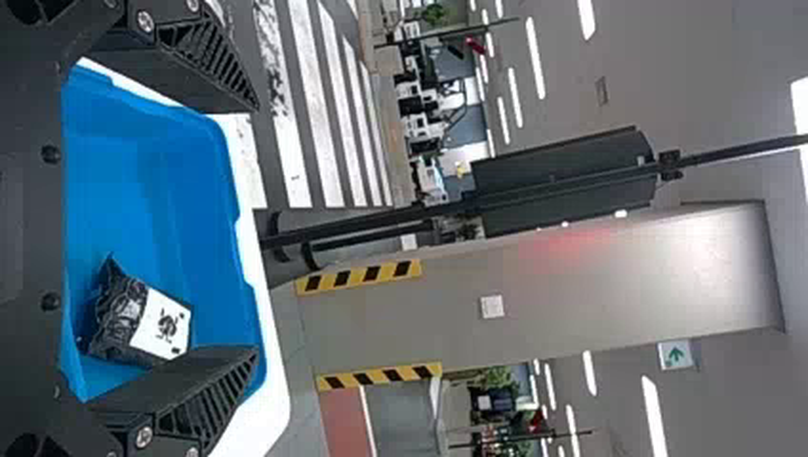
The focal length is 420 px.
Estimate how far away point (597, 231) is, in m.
2.370
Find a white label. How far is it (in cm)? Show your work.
Location: (161, 337)
Edges: (155, 355), (174, 301)
Span in pixels = √((174 − 155)² + (355 − 301)²) = 57 px
True span ≈ 5.5 cm
Distance = focal length × true span / span in pixels = 420 × 5.5 / 57 = 40.5 cm
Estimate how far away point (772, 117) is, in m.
2.069
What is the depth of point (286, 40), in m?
3.143
